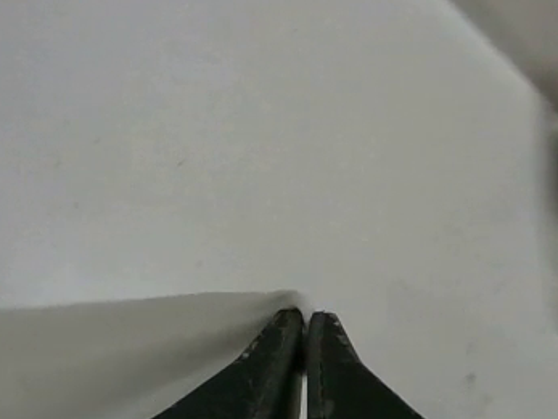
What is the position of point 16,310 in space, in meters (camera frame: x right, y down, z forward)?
(-0.128, 0.050, 0.312)

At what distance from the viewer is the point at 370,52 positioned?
58.4cm

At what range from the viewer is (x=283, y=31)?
507mm

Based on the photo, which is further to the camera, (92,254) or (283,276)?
(283,276)

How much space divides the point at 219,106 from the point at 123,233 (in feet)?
0.404

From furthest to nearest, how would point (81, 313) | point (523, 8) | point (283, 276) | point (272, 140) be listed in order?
point (523, 8) → point (272, 140) → point (283, 276) → point (81, 313)

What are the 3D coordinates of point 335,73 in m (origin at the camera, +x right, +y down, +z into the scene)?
(0.048, -0.115, 0.538)

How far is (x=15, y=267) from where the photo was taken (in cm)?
31.8

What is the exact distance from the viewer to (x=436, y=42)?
0.676 metres

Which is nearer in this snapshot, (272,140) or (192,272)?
(192,272)

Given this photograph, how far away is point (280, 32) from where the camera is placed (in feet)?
1.658

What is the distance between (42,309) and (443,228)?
1.261 ft

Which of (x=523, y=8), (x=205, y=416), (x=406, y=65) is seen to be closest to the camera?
(x=205, y=416)

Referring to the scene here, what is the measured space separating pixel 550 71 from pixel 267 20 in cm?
50.9

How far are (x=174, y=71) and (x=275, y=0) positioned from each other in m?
0.135

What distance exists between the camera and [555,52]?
2.651 ft

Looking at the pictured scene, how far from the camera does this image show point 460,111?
674mm

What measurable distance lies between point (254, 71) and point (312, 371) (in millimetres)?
392

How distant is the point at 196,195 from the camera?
15.96 inches

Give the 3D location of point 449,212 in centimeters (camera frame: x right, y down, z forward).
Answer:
(16.6, 0.3, 60.1)

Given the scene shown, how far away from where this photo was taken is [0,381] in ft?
0.972

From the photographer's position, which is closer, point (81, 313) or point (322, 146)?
point (81, 313)

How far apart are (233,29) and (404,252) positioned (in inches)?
9.02
